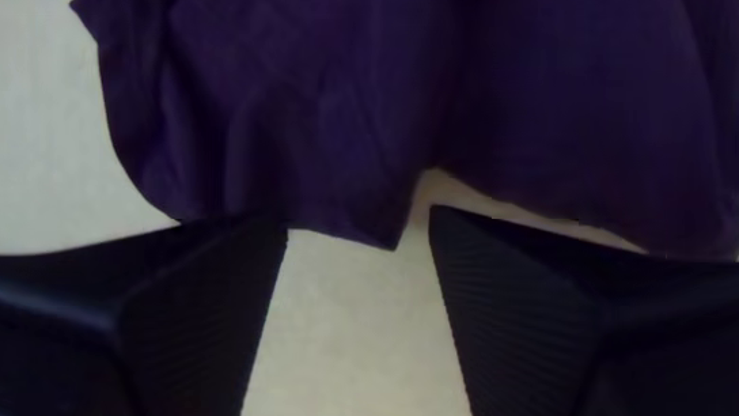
> Report the depth value at pixel column 272, row 143. Report lengths in centimeters. Digits only.
12.5
> Checking: how far is pixel column 197, row 83 from my camera right now? Report lengths in centimeters. Digits only.
12.7
> Estimate the distance that separates the t-shirt near column 307, row 27 and pixel column 303, row 354. Report lengths in centimeters. Digits only.
12.6
> does the t-shirt near column 307, row 27 exceed 8 centimeters in distance from the camera
Yes
> At what distance from the camera does pixel column 303, row 354 appear? Report lengths in centimeters. Digits only.
18.1
